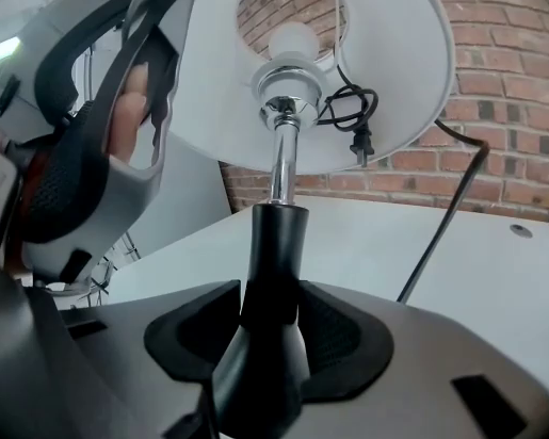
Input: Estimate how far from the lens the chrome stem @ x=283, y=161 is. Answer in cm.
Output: Measured from the camera, the chrome stem @ x=283, y=161 is 9.9 centimetres away.
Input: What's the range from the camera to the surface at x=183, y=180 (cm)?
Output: The surface at x=183, y=180 is at a depth of 63.1 centimetres.
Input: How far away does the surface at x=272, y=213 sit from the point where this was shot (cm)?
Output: From where the picture was taken, the surface at x=272, y=213 is about 9.6 centimetres away.
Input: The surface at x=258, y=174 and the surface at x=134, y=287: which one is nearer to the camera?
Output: In this photo, of the surface at x=258, y=174 and the surface at x=134, y=287, the one closer to the camera is the surface at x=134, y=287.
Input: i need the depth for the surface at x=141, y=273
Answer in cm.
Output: The camera sees the surface at x=141, y=273 at a depth of 29.3 centimetres.
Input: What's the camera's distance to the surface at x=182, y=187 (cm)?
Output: The camera is separated from the surface at x=182, y=187 by 63.2 centimetres.
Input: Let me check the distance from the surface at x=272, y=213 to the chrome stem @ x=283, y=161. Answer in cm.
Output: The Euclidean distance from the surface at x=272, y=213 to the chrome stem @ x=283, y=161 measures 3.5 centimetres.
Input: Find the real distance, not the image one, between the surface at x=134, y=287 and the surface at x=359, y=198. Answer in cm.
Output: The 3D distance between the surface at x=134, y=287 and the surface at x=359, y=198 comes to 59.8 centimetres.
